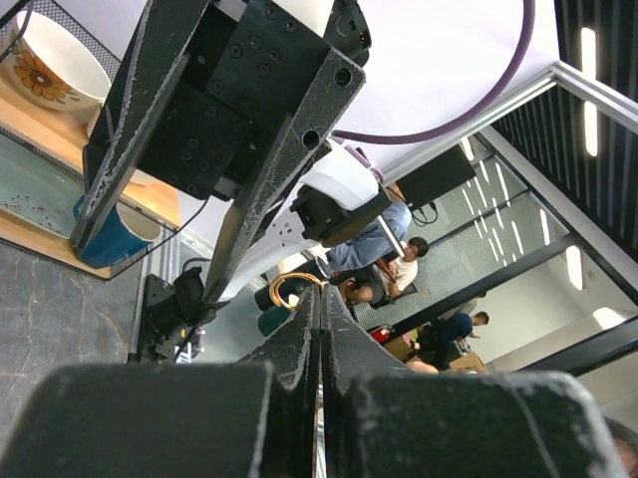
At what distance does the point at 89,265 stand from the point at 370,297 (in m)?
3.410

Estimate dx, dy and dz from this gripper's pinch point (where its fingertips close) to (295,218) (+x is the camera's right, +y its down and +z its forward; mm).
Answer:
(-42, -51, 430)

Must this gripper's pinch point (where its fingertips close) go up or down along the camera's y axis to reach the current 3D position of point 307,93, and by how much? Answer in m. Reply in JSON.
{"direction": "up", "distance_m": 0.084}

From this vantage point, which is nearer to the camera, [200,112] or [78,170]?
[200,112]

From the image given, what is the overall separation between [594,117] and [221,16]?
3681mm

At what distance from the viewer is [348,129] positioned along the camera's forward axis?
855mm

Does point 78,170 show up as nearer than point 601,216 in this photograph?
Yes

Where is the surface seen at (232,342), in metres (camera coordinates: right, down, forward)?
(-0.207, 0.228, 0.877)

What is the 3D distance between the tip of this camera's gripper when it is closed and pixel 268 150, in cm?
6.5

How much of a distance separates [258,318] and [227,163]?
2.870ft

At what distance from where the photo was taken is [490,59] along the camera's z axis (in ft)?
2.692

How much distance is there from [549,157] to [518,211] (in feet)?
2.038

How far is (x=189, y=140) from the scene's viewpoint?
7.50 inches

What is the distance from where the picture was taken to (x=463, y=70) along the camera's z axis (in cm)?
82.4

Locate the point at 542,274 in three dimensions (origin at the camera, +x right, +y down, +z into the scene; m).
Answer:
(2.257, 0.350, 4.028)

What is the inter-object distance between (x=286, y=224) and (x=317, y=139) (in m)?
0.410

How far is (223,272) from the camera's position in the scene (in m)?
0.148

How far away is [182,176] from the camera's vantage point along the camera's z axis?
199 millimetres

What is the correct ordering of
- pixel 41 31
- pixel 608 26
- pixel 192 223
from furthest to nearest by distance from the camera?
pixel 608 26 > pixel 192 223 > pixel 41 31

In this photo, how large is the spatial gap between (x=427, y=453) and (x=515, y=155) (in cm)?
490.7

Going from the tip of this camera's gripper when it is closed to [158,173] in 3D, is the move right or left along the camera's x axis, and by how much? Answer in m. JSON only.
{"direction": "left", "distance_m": 0.083}

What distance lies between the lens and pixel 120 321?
62.9 cm

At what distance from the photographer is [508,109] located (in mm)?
881

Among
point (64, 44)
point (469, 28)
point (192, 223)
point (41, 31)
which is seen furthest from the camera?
point (192, 223)

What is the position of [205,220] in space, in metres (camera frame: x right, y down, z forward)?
(-0.287, -0.048, 0.944)

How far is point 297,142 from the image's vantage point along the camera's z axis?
0.566ft

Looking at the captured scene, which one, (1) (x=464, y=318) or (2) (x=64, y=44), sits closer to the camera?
(2) (x=64, y=44)
